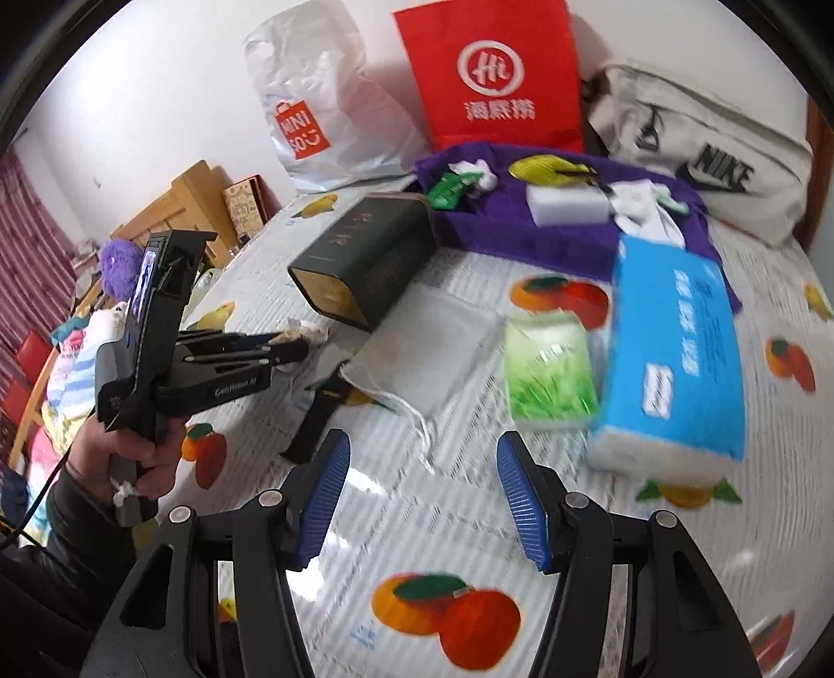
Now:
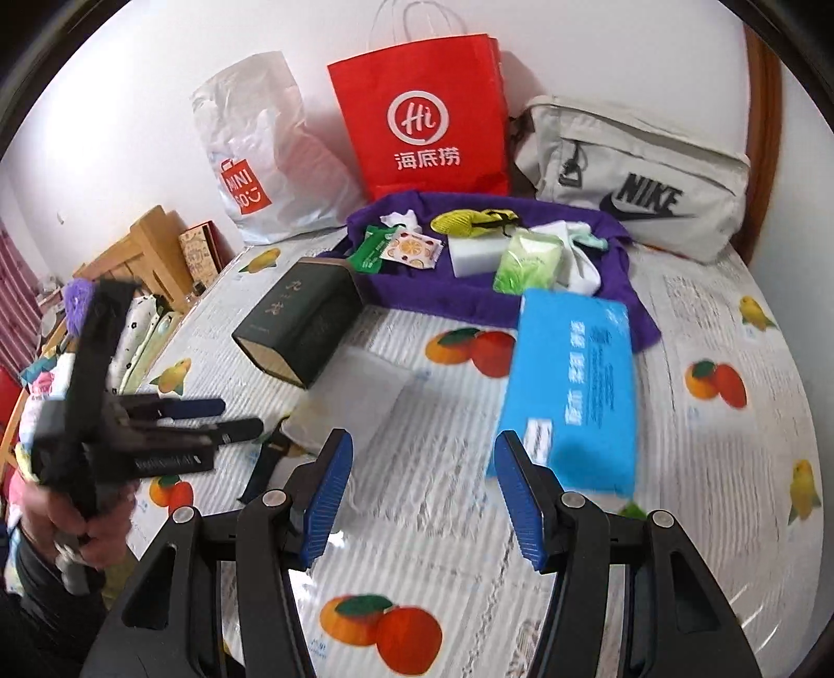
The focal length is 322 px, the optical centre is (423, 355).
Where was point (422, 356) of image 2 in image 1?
[507, 300]
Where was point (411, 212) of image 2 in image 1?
[481, 161]
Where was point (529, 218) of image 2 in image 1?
[607, 177]
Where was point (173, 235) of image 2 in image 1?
[218, 190]
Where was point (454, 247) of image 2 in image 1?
[534, 194]
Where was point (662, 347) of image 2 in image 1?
[743, 318]
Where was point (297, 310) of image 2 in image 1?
[368, 239]
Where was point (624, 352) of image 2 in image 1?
[725, 308]
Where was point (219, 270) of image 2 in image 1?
[266, 221]
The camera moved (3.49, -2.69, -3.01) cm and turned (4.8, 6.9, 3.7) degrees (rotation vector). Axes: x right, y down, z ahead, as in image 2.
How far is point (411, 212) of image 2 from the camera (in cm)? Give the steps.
In image 1: (481, 161)
Lens distortion: too large to triangulate
Estimated depth ≈ 43.2 cm
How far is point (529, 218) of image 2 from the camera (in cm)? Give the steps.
In image 1: (607, 177)
Lens distortion: too large to triangulate
Estimated depth ≈ 38.9 cm
